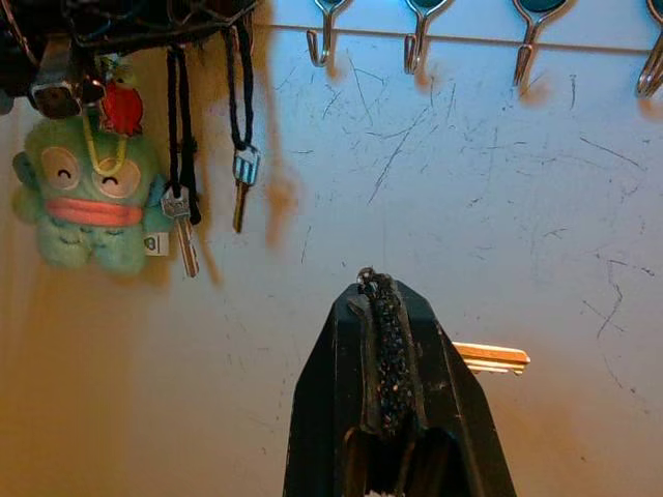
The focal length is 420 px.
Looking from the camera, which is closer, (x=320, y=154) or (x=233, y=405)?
(x=320, y=154)

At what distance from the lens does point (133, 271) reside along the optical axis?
25.1cm

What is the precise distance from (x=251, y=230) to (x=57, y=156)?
0.11m

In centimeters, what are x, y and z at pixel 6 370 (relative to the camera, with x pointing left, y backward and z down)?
(29.2, -37.2, 11.5)

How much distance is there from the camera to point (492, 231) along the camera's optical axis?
180mm

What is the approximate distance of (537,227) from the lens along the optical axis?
0.564ft

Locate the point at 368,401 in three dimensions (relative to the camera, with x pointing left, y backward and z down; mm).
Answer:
(-6, -70, 27)

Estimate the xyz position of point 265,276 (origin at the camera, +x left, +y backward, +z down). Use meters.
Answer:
(0.037, -0.235, 0.019)

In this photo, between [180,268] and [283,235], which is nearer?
[283,235]

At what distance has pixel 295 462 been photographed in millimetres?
62

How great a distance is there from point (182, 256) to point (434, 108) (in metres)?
0.16

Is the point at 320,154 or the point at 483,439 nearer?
the point at 483,439

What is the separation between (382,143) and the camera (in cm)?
19.0

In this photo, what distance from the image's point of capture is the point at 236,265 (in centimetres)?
24.2

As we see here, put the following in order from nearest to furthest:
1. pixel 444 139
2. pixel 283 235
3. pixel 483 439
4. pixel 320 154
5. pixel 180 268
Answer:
pixel 483 439 → pixel 444 139 → pixel 320 154 → pixel 283 235 → pixel 180 268

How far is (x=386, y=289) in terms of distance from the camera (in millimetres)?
97

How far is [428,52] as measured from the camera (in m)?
0.17

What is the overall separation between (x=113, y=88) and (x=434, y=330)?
0.20 meters

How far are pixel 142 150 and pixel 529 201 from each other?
0.20 meters

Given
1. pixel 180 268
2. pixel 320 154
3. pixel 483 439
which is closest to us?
pixel 483 439

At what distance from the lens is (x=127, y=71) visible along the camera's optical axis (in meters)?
0.21

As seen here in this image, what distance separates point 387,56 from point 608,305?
138 millimetres
